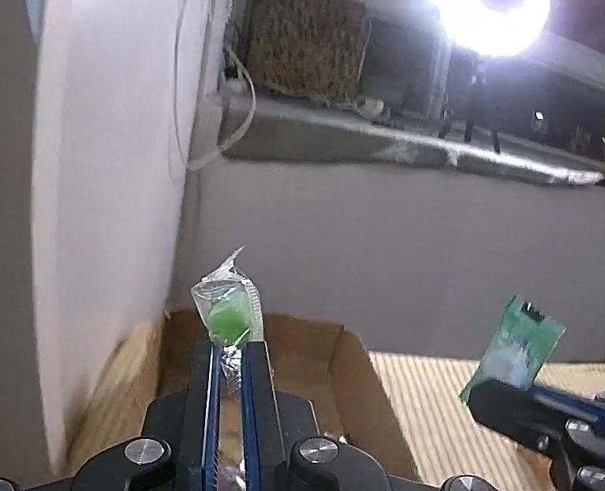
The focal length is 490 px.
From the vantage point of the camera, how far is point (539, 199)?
2.926 feet

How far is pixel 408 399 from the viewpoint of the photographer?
0.43 meters

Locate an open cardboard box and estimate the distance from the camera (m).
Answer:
(365, 377), 0.363 m

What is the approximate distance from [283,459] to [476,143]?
0.98 m

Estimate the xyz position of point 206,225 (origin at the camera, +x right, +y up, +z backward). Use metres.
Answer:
(-0.170, 0.035, -0.847)

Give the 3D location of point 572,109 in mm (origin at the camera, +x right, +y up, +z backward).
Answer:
(1041, 497, -1592)

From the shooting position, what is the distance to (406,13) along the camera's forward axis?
1.40 meters

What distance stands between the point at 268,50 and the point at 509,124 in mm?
884

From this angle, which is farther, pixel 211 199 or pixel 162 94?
pixel 211 199

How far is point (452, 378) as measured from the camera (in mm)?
474

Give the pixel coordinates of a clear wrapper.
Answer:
(229, 318)

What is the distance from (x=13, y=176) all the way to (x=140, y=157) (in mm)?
262

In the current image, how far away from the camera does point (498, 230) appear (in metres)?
0.91

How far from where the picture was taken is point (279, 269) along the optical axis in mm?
890

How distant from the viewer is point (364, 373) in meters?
0.37

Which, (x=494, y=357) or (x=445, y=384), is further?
(x=445, y=384)

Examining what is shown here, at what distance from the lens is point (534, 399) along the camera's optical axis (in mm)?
152

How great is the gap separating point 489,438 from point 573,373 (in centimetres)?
20.7

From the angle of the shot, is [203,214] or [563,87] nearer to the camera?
[203,214]
